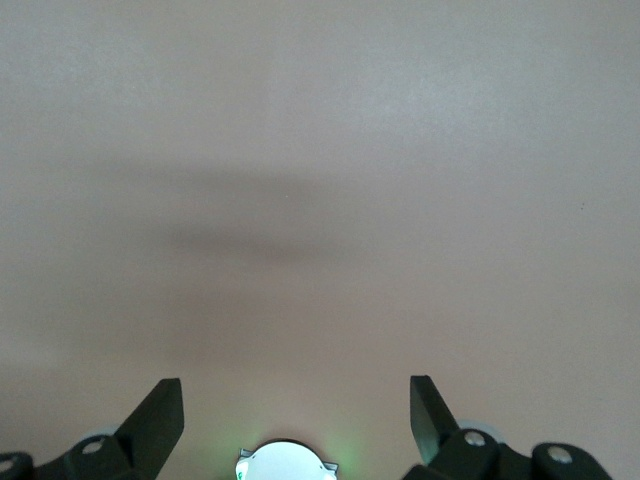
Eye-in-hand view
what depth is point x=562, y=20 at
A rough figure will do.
Around 49 cm
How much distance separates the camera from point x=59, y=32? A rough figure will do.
Around 54 cm
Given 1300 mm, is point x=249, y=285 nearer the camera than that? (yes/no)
Yes
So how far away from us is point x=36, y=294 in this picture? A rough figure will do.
Around 66 cm
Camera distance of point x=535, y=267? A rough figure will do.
Around 58 cm
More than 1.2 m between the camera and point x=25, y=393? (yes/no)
No
